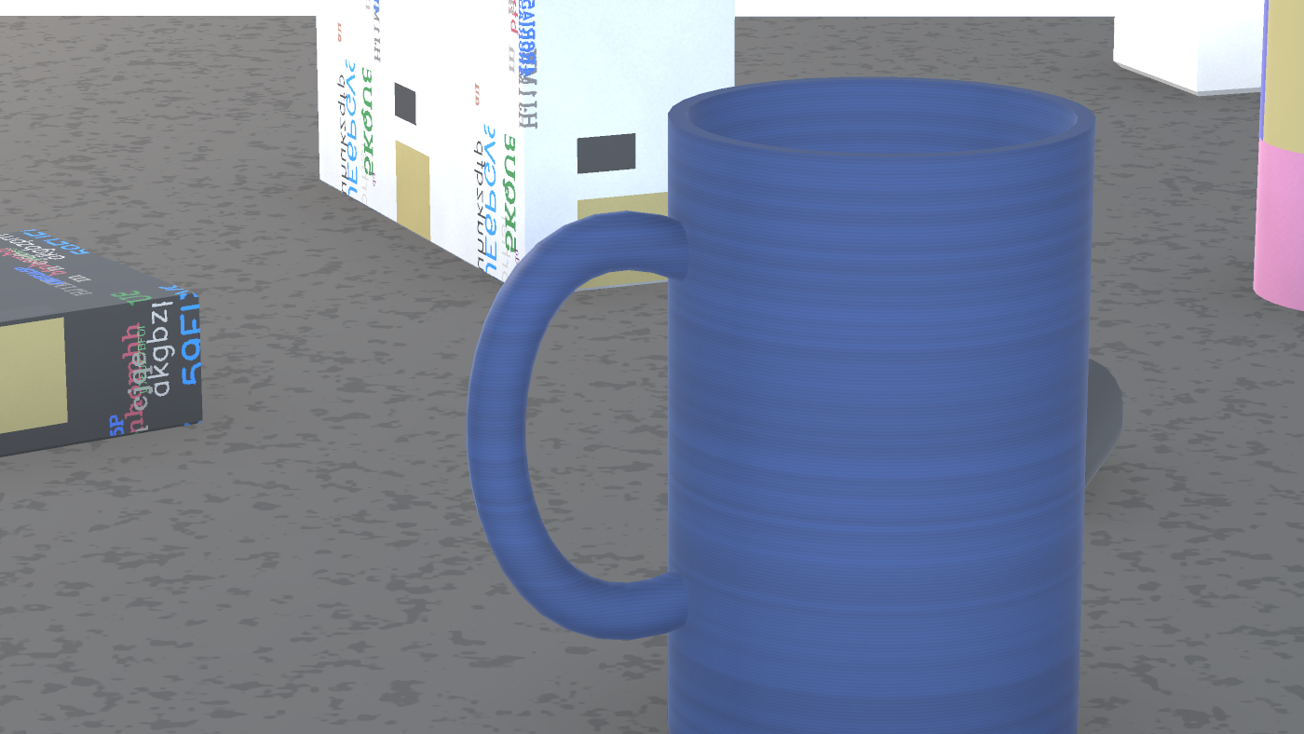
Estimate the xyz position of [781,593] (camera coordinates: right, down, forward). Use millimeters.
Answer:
(21, 37, 638)

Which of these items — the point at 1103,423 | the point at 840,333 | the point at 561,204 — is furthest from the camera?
the point at 561,204

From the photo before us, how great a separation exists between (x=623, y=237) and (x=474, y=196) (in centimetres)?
37.9

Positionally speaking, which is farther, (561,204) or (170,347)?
(561,204)

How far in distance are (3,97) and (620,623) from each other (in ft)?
2.132

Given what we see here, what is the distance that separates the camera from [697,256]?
2.093 feet

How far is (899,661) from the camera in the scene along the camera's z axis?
2.089 ft

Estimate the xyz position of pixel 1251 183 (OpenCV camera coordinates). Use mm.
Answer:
(174, -53, 1122)

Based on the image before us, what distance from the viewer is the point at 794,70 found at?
51.29 inches

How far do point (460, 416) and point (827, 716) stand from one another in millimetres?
250

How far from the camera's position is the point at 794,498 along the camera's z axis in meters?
0.633

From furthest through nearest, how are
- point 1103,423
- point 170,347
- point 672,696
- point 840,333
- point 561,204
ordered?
point 561,204, point 170,347, point 1103,423, point 672,696, point 840,333

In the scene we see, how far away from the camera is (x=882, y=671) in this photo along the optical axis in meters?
0.637

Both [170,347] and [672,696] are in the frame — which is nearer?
[672,696]

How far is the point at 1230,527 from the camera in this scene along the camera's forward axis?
79.2 cm

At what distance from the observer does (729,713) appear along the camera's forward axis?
65.0cm

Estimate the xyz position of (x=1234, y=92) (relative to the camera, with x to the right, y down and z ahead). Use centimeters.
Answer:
(19.0, -8.9, 126.0)

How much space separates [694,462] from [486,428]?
0.036 metres

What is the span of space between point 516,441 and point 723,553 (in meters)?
0.039

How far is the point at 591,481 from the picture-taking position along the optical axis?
2.705 ft

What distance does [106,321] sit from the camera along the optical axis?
850 mm

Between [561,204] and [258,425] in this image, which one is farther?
[561,204]

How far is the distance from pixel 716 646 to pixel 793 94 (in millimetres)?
100
